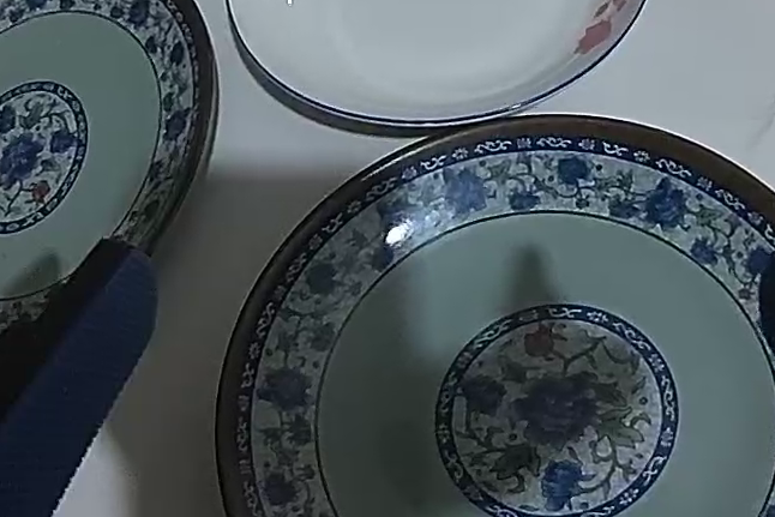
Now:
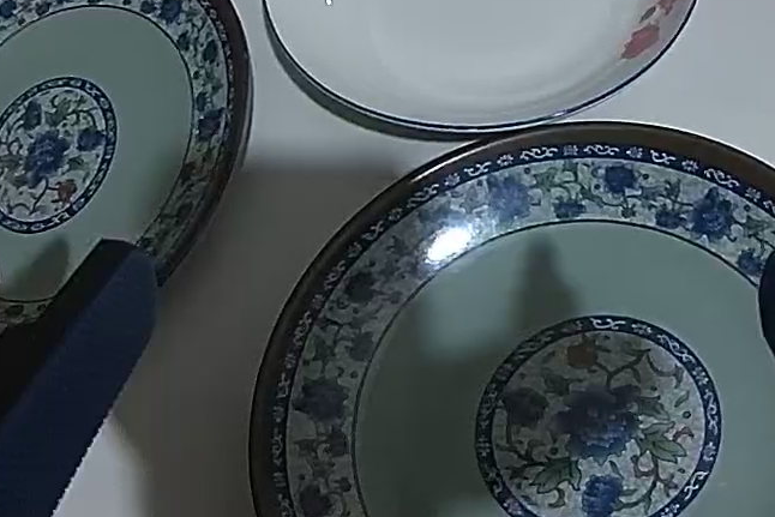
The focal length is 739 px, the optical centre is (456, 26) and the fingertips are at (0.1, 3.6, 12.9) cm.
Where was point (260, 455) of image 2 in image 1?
[226, 443]
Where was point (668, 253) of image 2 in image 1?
[622, 243]
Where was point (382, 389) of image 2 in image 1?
[342, 378]
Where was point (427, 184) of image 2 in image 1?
[385, 177]
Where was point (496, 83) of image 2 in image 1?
[453, 80]
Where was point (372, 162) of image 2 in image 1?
[332, 158]
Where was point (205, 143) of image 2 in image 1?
[172, 142]
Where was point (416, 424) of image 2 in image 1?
[378, 412]
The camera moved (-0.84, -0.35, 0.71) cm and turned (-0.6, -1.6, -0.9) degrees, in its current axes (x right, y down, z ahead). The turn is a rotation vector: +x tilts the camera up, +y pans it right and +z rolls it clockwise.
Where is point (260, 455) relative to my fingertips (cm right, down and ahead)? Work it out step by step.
Same point in image 1: (226, 443)
Lens distortion: significant, but it mostly cancels in the depth
Without the rotation = (226, 443) rotated by (0.6, 1.6, 0.9) degrees = (243, 426)
Shift in y = 426 - 455 = -29 px
Pixels from centre = 426 - 26 = 400 px
Depth = (focal length × move down - pixels from centre × move ahead) / shift = (739 × (-0.35) - 400 × 0.71) / (-29) = (-258.65 - 284) / (-29) = -542.65 / (-29) = 18.7 cm
Right of the camera ≈ -5.8 cm
Down from the camera ≈ 12.7 cm
From the fingertips = (right, down, depth) - fingertips = (-5.8, 12.7, 18.7) - (0.1, 3.6, 12.9) = (-5.9, 9.1, 5.8) cm
Is that point where the fingertips would close? no
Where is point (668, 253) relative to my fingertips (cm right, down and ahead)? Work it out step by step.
Same point in image 1: (622, 243)
Lens distortion: too large to triangulate
Depth by eye ≈ 22.0 cm
Right of the camera ≈ 6.8 cm
Down from the camera ≈ 7.2 cm
From the fingertips = (right, down, depth) - fingertips = (6.8, 7.2, 22.0) - (0.1, 3.6, 12.9) = (6.7, 3.6, 9.1) cm
Is that point where the fingertips would close? no
